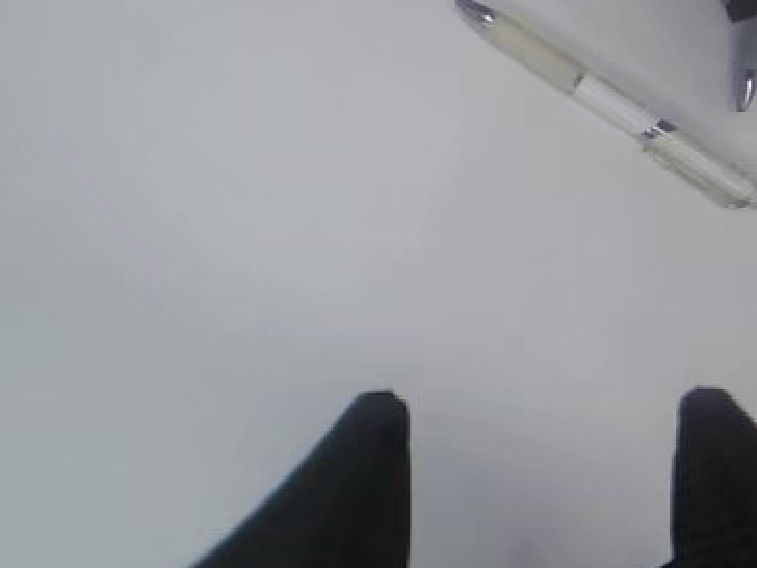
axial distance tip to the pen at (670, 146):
26.2 centimetres
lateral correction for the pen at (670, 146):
right
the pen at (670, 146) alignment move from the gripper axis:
5.1 centimetres right / 4.7 centimetres down
